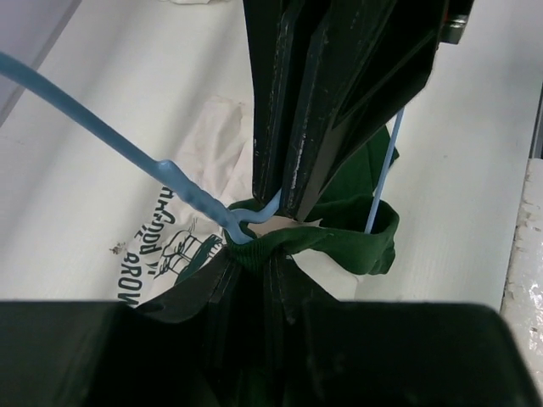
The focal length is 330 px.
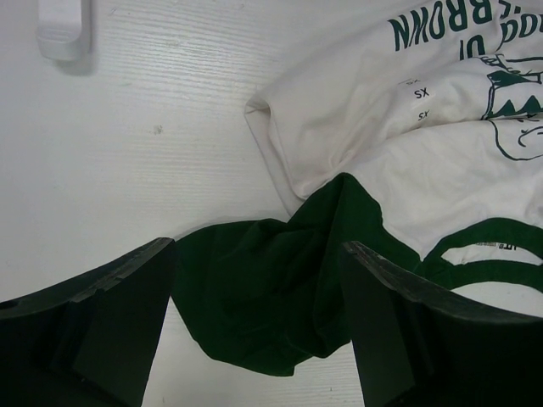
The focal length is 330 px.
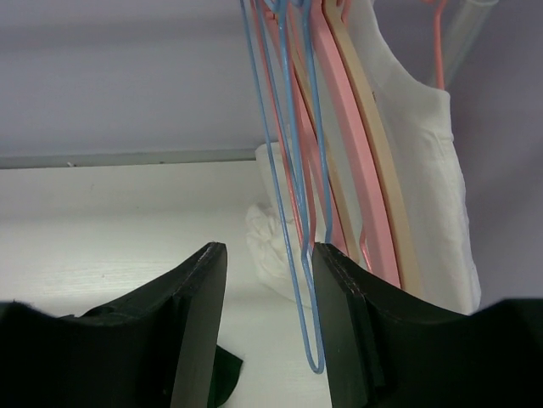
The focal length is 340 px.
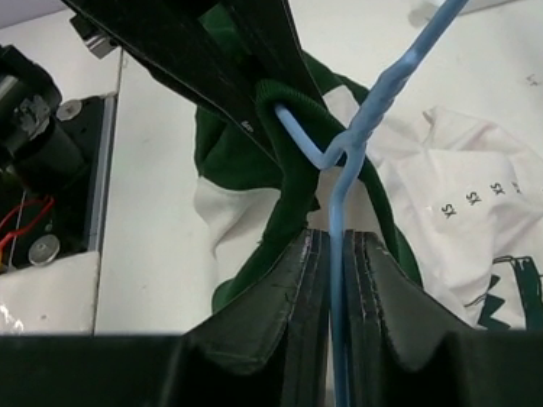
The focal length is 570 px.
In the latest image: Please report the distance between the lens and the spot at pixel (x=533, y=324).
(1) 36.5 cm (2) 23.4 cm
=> 1
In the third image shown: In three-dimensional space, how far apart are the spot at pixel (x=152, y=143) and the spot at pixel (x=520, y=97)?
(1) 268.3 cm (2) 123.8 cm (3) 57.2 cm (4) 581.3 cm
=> 3
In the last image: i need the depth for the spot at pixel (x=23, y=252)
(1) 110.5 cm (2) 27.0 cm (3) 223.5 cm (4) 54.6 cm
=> 4
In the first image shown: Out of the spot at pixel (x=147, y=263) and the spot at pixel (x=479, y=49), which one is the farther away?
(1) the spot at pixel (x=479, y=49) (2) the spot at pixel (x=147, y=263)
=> 1
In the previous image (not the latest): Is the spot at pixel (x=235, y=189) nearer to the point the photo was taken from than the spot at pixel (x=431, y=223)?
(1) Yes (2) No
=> 2
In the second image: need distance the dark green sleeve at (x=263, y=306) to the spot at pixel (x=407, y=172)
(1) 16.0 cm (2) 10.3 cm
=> 1
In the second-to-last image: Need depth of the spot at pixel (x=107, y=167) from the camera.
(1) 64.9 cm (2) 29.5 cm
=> 1
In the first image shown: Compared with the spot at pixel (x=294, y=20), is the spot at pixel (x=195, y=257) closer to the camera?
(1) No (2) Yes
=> 1
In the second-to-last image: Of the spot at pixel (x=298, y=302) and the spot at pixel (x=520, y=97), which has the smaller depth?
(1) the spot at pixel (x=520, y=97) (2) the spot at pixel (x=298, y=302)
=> 1
